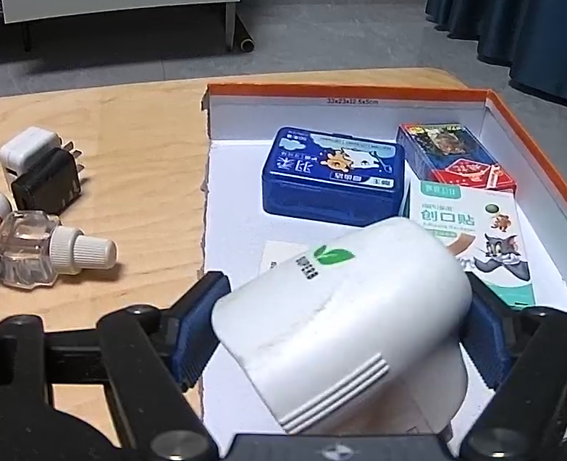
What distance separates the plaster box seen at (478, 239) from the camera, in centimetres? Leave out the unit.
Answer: 29.2
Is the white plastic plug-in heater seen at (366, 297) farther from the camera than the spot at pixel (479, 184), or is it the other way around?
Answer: spot at pixel (479, 184)
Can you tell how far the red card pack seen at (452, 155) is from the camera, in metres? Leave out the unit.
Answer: 0.376
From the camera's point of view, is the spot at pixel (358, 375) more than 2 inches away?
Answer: Yep.
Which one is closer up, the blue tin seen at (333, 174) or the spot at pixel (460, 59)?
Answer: blue tin seen at (333, 174)
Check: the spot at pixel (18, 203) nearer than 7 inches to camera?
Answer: Nope.
